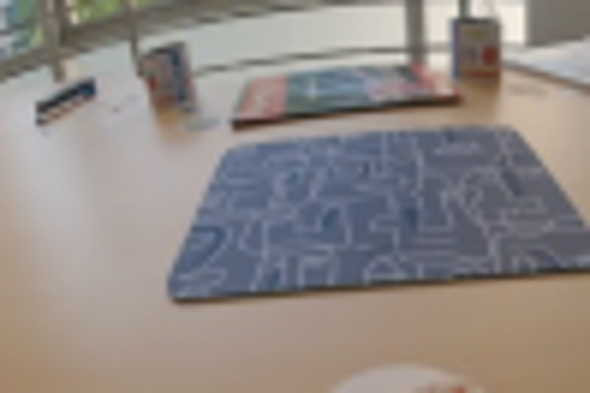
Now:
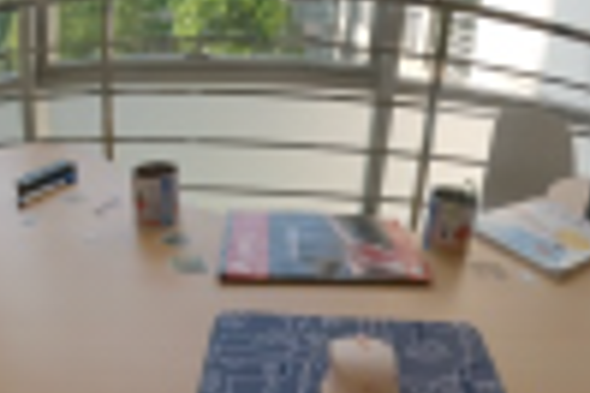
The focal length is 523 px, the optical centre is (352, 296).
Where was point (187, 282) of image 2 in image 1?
[201, 137]
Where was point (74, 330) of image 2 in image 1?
[80, 192]
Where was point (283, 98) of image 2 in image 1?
[311, 10]
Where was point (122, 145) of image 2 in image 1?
hidden
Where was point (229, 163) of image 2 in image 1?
hidden
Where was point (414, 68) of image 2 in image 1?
out of view
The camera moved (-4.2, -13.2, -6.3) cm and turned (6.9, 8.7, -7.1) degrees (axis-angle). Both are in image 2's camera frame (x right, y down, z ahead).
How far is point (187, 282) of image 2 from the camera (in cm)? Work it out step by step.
Same point in image 1: (201, 137)
Lens distortion: too large to triangulate
Estimated depth ≈ 63.4 cm
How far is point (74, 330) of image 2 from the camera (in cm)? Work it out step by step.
Same point in image 1: (80, 192)
Lens distortion: too large to triangulate
Estimated depth ≈ 52.4 cm
